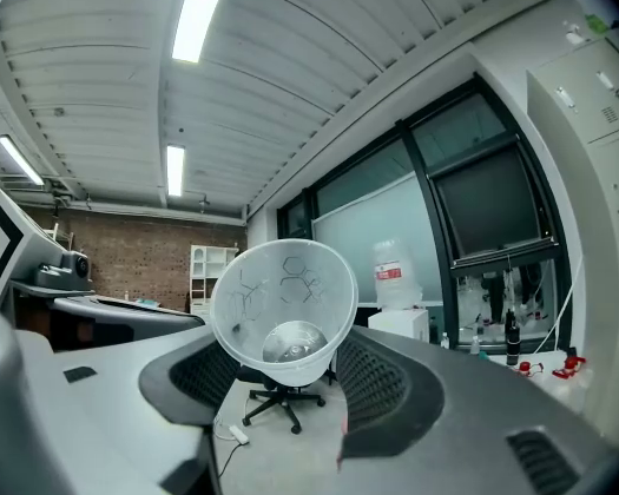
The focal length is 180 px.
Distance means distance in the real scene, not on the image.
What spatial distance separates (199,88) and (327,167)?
182.4cm

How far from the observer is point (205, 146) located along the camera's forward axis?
1945 mm

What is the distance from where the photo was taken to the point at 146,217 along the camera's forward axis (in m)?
2.822

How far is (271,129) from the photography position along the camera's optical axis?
6.236ft

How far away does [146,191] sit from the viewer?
2.467 metres

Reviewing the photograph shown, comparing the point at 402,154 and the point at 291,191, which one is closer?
the point at 402,154

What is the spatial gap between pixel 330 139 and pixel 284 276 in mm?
2270

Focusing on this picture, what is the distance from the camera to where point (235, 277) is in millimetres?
86

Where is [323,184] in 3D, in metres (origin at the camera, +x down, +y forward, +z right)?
(-0.979, 2.676, 0.230)

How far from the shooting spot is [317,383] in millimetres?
1671

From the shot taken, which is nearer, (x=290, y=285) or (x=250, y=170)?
(x=290, y=285)

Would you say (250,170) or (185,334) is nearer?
(185,334)

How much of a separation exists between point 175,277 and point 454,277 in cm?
430.0

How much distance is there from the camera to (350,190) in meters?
2.303

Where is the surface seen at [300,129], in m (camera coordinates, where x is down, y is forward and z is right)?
(-1.478, 1.965, -0.092)

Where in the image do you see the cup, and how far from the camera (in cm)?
[284,299], 10.1 cm

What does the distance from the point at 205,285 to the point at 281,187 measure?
7.974 ft

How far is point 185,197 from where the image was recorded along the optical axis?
9.935 feet
